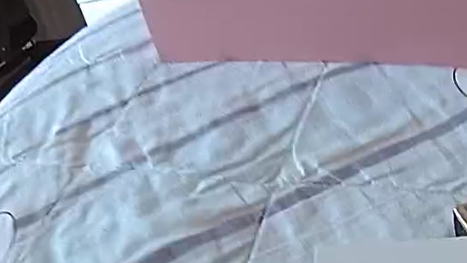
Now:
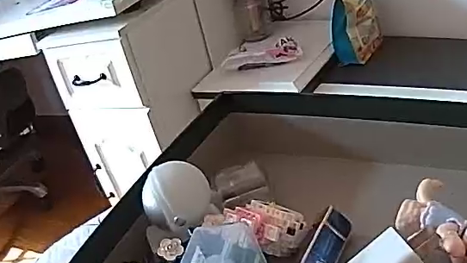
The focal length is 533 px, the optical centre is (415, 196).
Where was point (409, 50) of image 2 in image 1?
out of view
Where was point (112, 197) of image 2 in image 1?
hidden
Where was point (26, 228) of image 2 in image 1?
hidden
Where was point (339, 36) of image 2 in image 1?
out of view
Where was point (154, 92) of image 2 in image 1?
out of view
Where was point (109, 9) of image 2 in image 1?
out of view
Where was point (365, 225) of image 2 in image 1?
out of view
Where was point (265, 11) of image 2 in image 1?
out of view
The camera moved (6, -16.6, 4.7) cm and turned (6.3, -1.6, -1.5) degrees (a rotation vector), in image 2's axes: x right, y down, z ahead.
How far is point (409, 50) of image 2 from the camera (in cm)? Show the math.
In image 1: out of view, so can't triangulate
Depth by eye ≈ 131.4 cm
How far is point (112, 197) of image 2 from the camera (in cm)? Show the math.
In image 1: hidden, so can't triangulate
Depth by eye ≈ 128.2 cm
